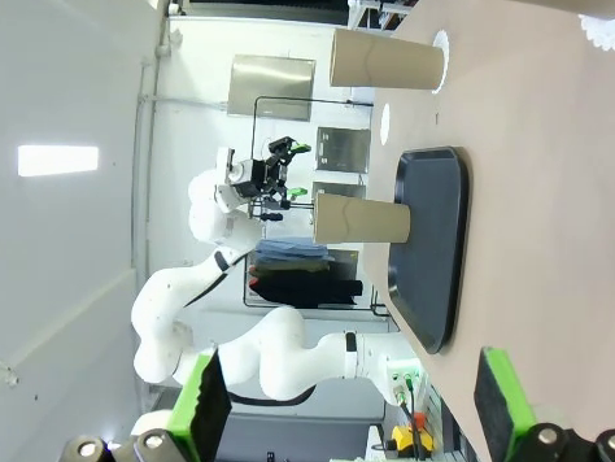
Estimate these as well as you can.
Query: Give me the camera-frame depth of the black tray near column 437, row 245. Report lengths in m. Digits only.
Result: 0.60
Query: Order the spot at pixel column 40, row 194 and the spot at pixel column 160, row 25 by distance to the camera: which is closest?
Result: spot at pixel column 40, row 194
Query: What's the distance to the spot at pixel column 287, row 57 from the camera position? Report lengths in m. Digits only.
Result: 4.23
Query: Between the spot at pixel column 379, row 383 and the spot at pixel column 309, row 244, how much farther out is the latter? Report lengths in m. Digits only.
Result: 3.18
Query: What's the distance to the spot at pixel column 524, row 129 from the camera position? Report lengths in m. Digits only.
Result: 0.38
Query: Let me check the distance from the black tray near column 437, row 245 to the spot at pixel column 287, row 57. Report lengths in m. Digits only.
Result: 4.00
